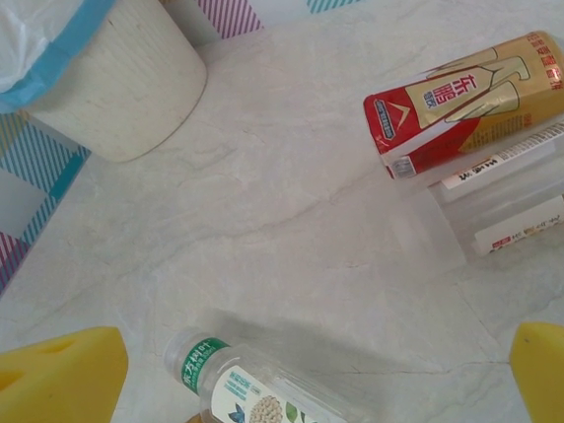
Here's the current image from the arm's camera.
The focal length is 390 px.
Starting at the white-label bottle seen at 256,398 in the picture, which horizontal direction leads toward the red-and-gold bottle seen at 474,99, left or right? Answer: right
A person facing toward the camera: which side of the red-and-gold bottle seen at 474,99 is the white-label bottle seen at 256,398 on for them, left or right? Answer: right
